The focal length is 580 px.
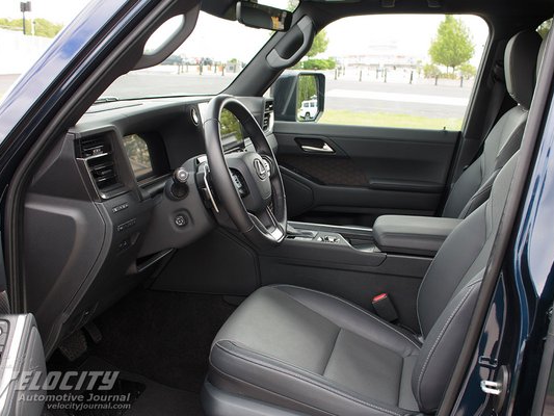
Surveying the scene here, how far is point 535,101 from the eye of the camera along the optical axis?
1022 mm

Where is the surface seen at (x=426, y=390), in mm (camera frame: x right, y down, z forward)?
(340, 414, 1313)

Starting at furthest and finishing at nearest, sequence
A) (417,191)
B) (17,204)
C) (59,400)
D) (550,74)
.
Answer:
(417,191) → (59,400) → (17,204) → (550,74)

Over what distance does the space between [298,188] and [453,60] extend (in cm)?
116

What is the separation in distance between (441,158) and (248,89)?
3.95 ft

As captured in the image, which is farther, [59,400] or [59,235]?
[59,400]

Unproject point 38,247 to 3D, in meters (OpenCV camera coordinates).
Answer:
(-0.65, 0.11, 1.57)

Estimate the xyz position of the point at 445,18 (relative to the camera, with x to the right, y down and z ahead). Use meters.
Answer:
(0.91, -1.02, 3.12)

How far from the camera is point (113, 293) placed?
6.66 ft

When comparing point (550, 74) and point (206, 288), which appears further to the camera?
point (206, 288)

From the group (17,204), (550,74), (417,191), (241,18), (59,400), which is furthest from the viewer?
(417,191)

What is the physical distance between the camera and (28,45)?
4.97ft

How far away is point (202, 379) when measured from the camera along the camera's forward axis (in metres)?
2.35

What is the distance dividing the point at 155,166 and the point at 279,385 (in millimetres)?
1050

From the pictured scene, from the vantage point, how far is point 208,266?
7.84 ft

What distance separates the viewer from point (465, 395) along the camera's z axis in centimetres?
113

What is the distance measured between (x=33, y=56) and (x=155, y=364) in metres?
1.40

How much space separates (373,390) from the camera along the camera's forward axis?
159 cm

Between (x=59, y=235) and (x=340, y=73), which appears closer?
(x=59, y=235)

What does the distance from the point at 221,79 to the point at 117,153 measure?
167 cm

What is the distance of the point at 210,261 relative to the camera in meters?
2.39

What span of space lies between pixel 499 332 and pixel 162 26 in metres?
1.08

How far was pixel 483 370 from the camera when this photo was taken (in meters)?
1.08
